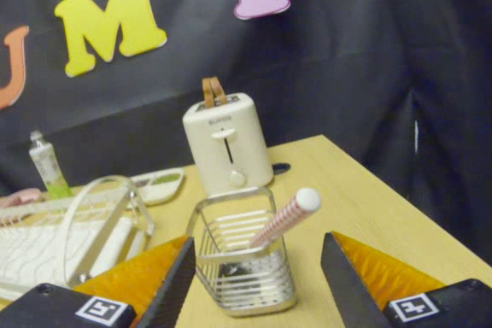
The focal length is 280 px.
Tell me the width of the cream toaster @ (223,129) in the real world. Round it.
Roughly 11 cm.

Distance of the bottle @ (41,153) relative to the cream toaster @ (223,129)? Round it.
That's roughly 43 cm.

